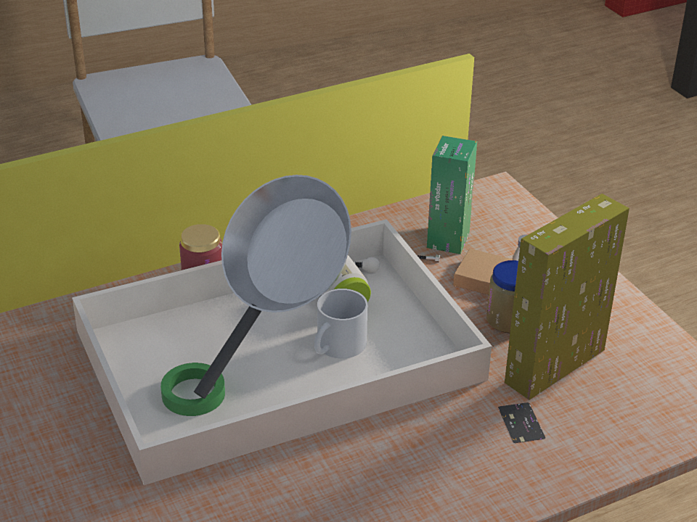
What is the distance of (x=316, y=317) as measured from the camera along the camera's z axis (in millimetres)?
2241

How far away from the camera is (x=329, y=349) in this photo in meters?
2.147

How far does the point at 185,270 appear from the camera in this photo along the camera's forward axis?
7.312 ft

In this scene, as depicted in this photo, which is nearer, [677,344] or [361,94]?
[677,344]

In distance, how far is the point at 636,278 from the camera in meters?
3.621

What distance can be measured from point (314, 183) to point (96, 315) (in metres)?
0.454

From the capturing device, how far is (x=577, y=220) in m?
1.974

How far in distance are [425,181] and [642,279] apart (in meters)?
1.093

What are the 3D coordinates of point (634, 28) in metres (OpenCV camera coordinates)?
(1.118, -0.910, 4.923)

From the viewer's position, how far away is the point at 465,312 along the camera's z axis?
7.422ft

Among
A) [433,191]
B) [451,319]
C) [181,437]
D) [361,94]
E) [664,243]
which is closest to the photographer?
[181,437]

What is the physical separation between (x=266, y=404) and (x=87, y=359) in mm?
331

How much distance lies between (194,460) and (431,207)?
0.710 metres

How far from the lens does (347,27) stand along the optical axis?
15.809ft

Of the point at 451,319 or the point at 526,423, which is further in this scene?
the point at 451,319

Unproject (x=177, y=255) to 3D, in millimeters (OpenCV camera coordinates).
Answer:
(-351, -11, 2580)

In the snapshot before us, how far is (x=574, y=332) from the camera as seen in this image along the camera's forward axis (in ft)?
6.809
